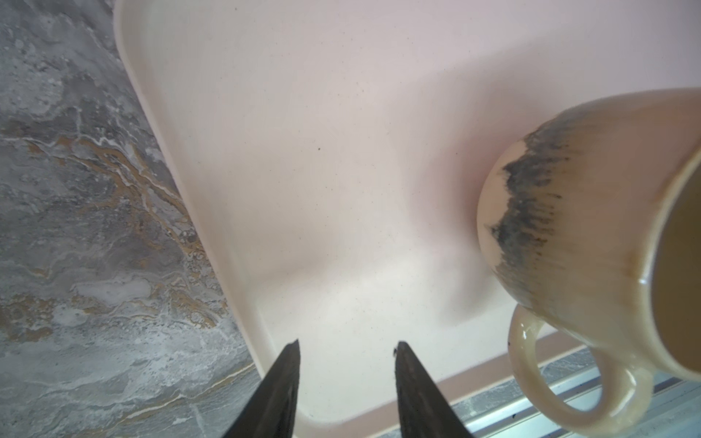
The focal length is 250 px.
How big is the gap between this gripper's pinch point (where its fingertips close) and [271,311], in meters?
0.074

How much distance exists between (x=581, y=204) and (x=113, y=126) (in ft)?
0.695

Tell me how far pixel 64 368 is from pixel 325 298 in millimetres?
159

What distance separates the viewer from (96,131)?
0.130 m

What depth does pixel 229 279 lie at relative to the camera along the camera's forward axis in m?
0.138

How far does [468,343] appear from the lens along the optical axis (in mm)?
171

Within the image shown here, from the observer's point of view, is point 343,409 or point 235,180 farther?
point 343,409

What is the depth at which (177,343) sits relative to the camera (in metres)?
0.152

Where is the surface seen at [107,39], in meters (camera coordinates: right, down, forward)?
(-0.122, -0.083, 0.124)

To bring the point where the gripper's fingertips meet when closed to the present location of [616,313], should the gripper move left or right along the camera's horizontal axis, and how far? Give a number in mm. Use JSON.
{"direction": "right", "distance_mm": 85}

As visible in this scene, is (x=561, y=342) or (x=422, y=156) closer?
(x=422, y=156)

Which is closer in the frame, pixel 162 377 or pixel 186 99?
pixel 186 99

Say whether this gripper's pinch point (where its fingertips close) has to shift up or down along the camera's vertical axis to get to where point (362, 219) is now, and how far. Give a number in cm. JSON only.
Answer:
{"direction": "up", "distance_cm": 4.8}

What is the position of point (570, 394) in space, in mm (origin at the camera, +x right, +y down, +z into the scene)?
(174, 132, 192)

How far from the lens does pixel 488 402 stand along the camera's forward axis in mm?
185

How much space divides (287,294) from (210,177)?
3.04 inches

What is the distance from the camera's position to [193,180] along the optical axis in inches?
5.22

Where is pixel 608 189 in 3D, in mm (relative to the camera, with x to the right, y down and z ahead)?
(81, -7, 76)

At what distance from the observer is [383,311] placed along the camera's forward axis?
0.160 m

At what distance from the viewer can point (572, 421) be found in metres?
0.103

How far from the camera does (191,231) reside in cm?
14.3

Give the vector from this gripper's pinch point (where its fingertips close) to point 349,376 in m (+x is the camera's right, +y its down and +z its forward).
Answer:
(0.002, 0.050, 0.070)

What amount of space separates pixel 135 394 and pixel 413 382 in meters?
0.182

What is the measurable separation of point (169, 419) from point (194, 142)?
6.49 inches

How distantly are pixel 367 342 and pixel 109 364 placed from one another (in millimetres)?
158
